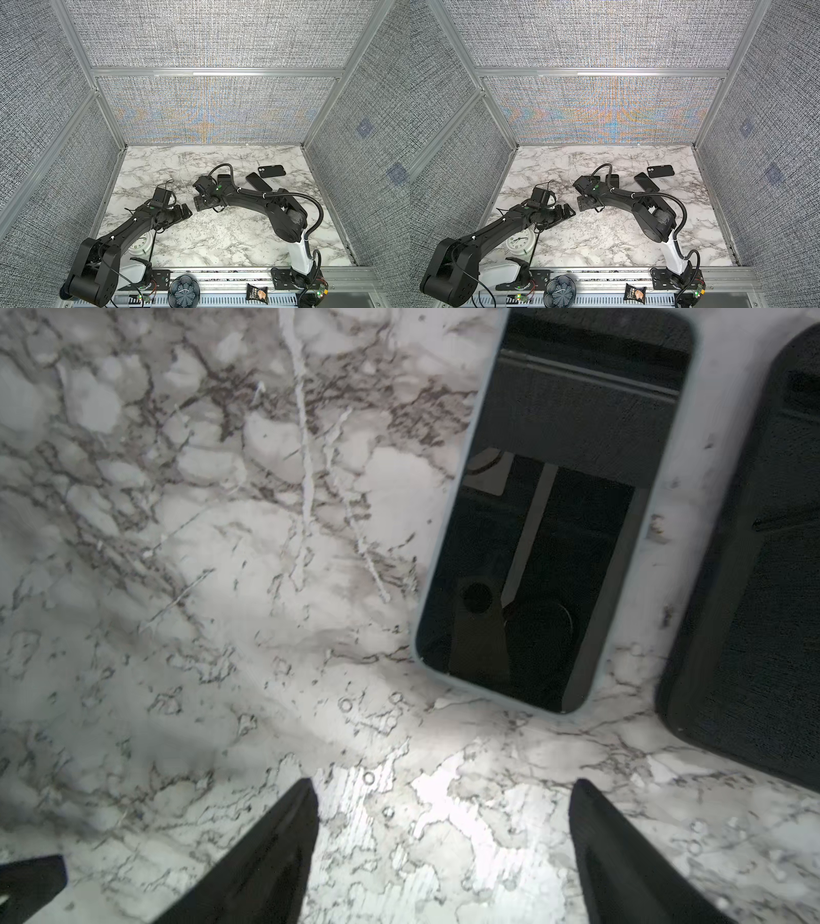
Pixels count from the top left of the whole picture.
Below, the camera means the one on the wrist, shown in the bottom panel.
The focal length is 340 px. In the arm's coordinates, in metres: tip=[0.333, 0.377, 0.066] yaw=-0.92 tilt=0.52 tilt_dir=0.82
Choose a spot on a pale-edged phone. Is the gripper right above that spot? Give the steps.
Pale-edged phone: pixel (547, 521)
Where the gripper would land: (453, 738)
Offset right in the picture ≈ 0.038 m
Offset up in the picture ≈ 0.082 m
Picture right, in the arm's axes = (cos(yaw), sin(yaw)) = (cos(-0.92), sin(-0.92)) = (0.606, -0.796)
Picture up, in the arm's axes = (-sin(yaw), cos(yaw)) = (0.796, 0.606)
Move = offset right × picture right + offset up × picture up = 0.038 × (0.606, -0.796) + 0.082 × (0.796, 0.606) = (0.088, 0.019) m
Target = tip + move = (0.333, 0.377) + (0.088, 0.019) = (0.421, 0.396) m
Distance to move = √(0.088² + 0.019²) = 0.090 m
Lined up (within 0.02 m)? 0.090 ≥ 0.02, so no
